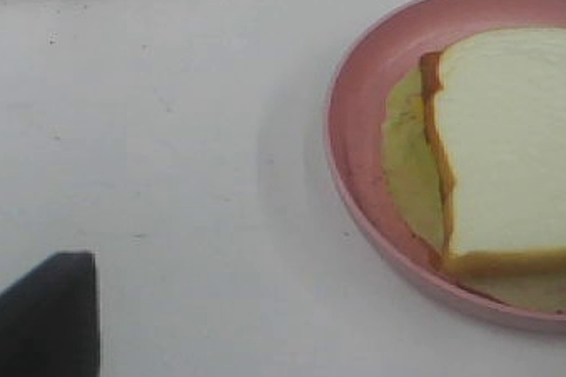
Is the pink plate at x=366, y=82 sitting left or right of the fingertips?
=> Right.
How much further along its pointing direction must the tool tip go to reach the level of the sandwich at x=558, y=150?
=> 240 mm.
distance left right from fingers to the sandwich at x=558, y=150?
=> Right by 104 mm.
